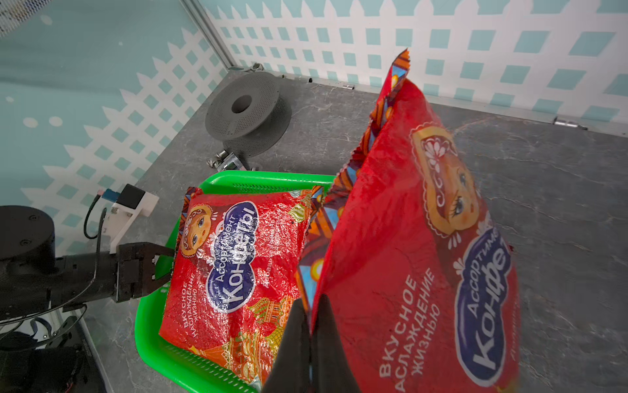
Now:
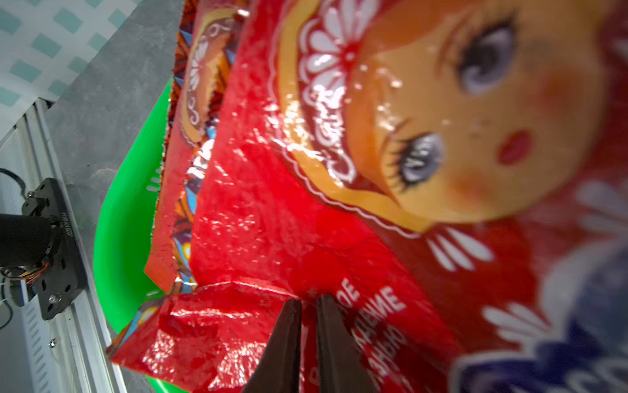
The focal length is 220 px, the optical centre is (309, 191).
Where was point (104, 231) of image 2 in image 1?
[138, 323]
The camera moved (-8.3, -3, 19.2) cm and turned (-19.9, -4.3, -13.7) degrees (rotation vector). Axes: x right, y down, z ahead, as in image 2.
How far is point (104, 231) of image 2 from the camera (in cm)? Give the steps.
In image 1: (138, 323)
Lens distortion: small, but non-square pixels can throw off triangulation
Depth ≈ 16.1 cm
